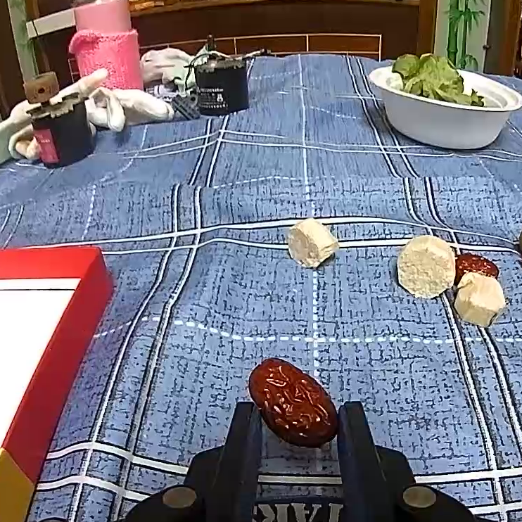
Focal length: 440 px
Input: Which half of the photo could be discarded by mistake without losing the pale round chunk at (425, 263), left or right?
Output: left
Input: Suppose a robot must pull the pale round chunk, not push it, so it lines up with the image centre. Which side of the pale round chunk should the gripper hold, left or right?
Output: left
